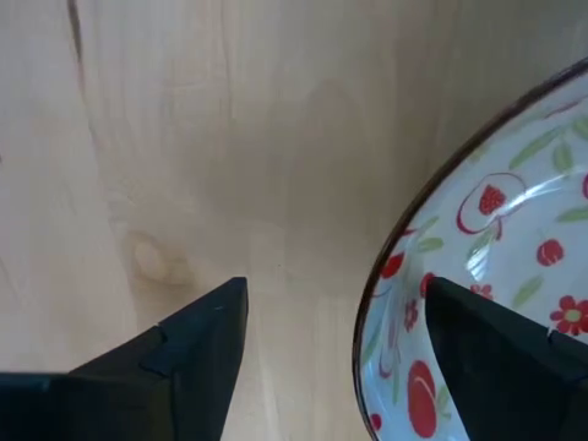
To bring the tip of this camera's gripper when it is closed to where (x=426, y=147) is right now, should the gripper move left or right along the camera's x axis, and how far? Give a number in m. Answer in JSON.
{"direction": "right", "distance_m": 0.032}

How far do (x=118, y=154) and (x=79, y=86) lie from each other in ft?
0.075

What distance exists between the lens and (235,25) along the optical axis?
0.111 metres

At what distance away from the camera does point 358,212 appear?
0.425 feet

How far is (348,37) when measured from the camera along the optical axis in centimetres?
11.0

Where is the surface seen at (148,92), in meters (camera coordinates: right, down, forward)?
(-0.044, -0.039, 0.119)

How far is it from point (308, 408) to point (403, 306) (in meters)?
0.076

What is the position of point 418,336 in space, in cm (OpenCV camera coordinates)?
(3.7, 3.5, 11.9)

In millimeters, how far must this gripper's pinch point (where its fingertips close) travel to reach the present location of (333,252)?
28

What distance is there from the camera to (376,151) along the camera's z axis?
0.399 feet

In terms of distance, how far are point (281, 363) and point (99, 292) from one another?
0.242 feet

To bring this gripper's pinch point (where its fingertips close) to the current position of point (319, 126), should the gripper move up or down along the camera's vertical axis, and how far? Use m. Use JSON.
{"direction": "up", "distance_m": 0.048}

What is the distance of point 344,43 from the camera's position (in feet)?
0.365

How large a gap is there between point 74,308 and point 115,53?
94 millimetres

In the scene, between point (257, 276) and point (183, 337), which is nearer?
point (183, 337)

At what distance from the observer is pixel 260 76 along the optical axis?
0.380 ft

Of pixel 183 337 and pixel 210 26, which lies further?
pixel 210 26

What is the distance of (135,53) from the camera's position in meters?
0.115

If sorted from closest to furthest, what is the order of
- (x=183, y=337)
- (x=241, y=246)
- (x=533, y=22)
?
1. (x=183, y=337)
2. (x=533, y=22)
3. (x=241, y=246)

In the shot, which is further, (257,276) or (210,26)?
(257,276)

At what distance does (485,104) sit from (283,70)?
5.9cm

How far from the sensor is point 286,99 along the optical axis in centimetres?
11.8

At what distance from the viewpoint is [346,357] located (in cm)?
15.2

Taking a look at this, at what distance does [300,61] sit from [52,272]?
116 mm

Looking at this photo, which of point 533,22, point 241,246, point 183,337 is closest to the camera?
point 183,337

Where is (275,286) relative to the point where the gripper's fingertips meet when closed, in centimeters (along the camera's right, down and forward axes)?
(-1.5, 0.3, 3.2)

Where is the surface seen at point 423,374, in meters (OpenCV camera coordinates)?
(0.039, 0.047, 0.120)
